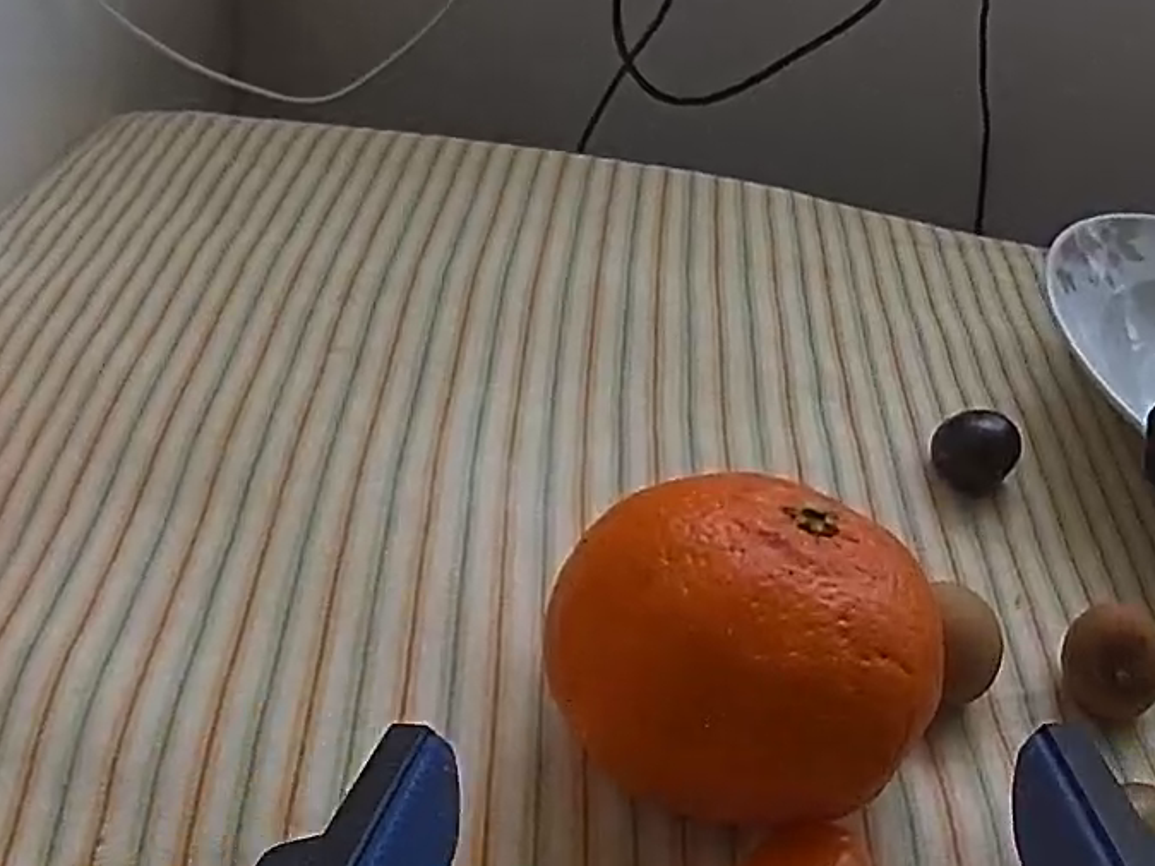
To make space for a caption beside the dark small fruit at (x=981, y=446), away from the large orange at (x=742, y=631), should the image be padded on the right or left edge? Right.
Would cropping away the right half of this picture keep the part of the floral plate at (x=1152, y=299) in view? No.
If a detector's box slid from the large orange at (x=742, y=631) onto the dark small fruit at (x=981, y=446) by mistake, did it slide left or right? Right.
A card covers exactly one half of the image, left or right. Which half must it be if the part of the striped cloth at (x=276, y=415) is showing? Right.
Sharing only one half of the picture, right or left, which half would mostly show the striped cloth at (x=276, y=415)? Left.
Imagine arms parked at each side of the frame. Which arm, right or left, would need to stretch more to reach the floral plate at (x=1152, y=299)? Left.
